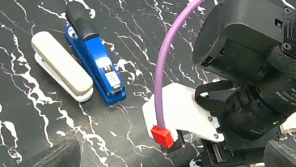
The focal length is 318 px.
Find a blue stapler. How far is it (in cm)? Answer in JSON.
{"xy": [95, 62], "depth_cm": 43.6}
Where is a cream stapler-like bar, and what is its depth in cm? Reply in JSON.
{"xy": [62, 67], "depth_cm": 42.1}
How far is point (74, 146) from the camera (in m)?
0.144
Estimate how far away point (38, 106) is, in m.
0.436
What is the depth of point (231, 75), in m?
0.270
